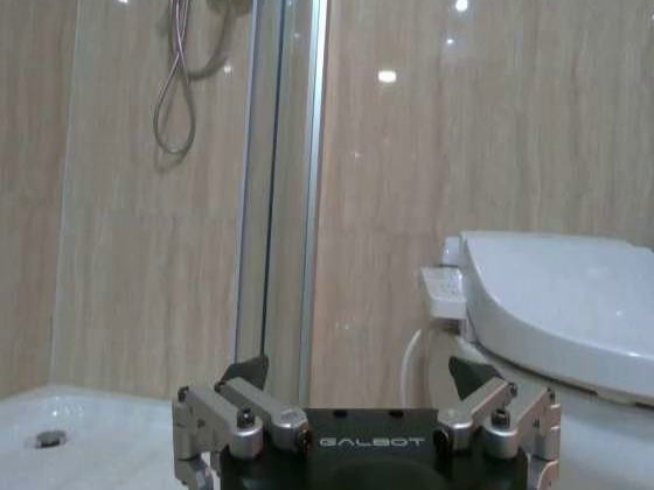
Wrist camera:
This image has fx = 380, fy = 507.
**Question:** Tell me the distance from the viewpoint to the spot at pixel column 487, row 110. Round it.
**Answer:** about 1.17 m

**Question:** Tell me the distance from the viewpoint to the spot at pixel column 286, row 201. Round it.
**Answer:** about 1.19 m

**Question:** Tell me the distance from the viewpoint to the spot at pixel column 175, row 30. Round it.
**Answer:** about 1.29 m

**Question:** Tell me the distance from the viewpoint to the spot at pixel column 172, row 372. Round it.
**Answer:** about 1.25 m

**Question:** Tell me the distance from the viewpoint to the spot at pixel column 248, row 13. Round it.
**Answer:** about 1.26 m

